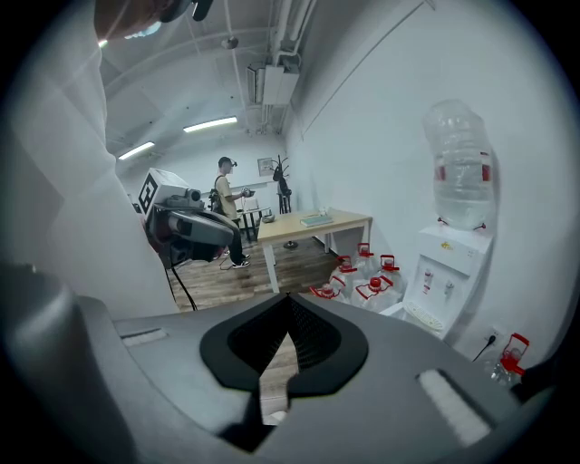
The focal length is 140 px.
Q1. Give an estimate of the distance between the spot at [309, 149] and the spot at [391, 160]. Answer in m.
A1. about 1.80 metres

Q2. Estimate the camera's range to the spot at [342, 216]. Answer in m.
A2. about 1.32 metres

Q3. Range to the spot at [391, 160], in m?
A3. about 0.80 metres

